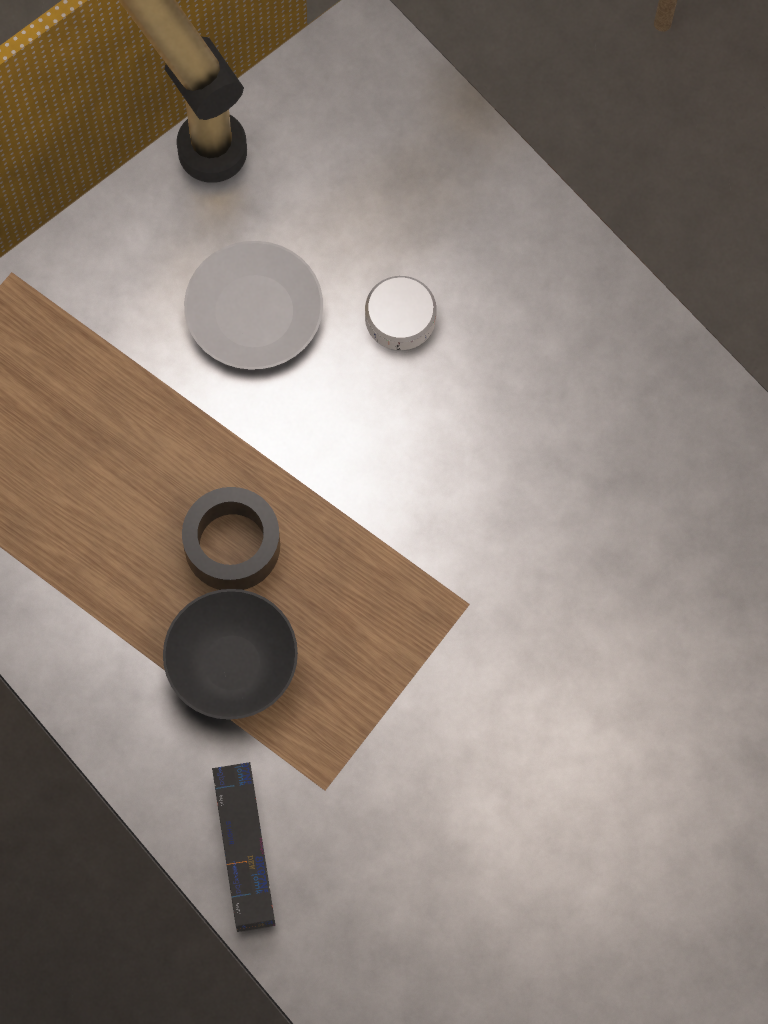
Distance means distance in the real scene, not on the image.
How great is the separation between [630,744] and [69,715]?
2.095ft

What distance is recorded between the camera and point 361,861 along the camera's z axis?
2.858 metres

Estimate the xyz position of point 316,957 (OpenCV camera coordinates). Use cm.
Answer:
(-7.5, 49.2, 282.5)

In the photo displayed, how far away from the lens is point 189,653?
2.918 meters

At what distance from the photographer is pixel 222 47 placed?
341.4 centimetres

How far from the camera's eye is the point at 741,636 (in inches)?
115.93

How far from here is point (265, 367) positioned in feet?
9.888

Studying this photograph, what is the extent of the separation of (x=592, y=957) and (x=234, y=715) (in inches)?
18.90

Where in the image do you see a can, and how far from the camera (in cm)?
(400,313), 302.5 cm

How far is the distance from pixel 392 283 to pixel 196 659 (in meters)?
0.507

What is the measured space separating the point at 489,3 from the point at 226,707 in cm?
160.0

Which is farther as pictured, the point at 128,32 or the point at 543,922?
the point at 128,32

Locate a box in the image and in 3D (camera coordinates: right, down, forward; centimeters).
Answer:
[243, 847], at (-15.5, 37.0, 282.0)

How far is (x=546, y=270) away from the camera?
3.083 meters

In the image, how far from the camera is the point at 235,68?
11.469 feet

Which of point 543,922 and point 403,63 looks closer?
point 543,922

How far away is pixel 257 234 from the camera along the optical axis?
10.147 ft

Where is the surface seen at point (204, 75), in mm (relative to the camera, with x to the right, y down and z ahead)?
(-202, -492, 2879)
